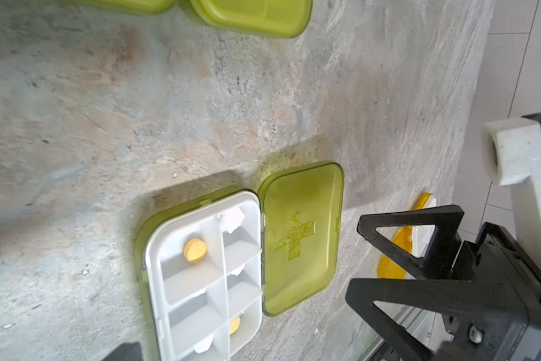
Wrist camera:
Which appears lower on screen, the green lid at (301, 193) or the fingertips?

The fingertips are lower in the photo.

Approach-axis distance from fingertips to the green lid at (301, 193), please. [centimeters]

I'd say 12.1 centimeters.

